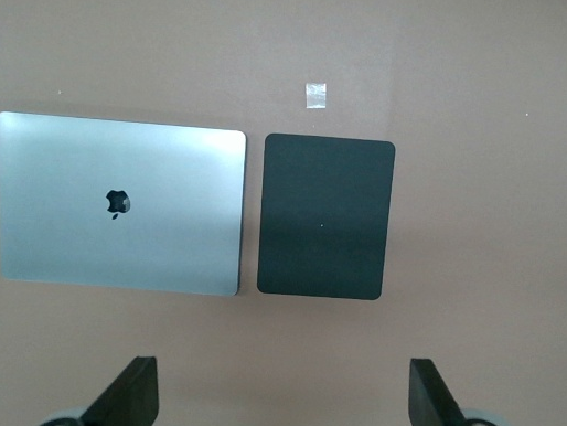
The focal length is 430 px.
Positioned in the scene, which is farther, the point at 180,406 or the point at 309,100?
the point at 180,406

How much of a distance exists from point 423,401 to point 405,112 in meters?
0.446

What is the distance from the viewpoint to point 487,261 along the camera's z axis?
0.544 metres

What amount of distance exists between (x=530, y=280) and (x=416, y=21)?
365mm

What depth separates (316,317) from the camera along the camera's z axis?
22.34 inches

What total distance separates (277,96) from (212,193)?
0.144 m

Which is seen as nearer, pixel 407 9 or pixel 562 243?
pixel 407 9

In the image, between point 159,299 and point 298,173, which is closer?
point 298,173

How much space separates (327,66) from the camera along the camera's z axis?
0.516 meters

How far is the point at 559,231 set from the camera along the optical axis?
0.533 m

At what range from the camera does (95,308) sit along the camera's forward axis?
580 mm

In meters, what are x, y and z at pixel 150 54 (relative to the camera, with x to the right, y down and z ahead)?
(-0.161, -0.192, 0.525)

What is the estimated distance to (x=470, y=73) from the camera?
0.507 metres

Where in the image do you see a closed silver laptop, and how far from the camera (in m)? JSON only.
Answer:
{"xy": [120, 202], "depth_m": 0.546}

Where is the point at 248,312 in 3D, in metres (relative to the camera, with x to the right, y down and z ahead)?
(-0.045, 0.132, 0.571)

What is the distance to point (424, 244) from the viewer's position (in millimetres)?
545

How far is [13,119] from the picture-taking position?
0.538 metres

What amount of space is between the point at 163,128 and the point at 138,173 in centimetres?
6.5
